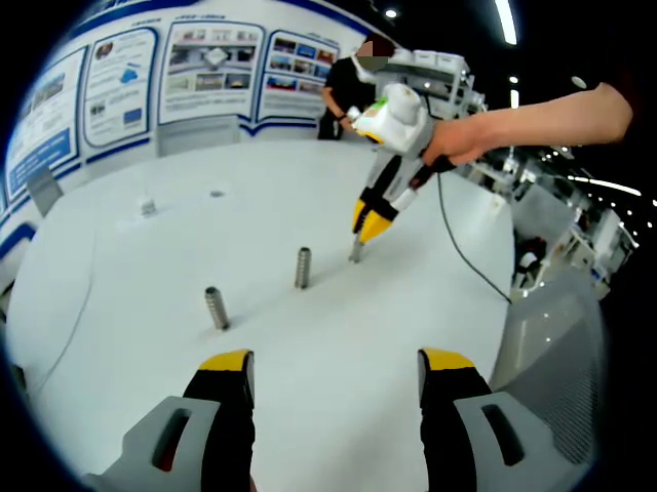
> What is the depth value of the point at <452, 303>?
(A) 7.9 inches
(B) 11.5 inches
B
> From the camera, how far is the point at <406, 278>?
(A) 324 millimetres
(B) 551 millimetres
A
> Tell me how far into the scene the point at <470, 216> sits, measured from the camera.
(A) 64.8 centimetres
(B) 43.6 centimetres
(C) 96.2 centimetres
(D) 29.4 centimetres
A
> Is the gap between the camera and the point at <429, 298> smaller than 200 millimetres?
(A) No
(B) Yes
A
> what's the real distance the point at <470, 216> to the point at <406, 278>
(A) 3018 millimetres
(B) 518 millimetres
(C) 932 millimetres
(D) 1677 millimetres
B
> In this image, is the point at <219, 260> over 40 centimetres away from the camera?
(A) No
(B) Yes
A
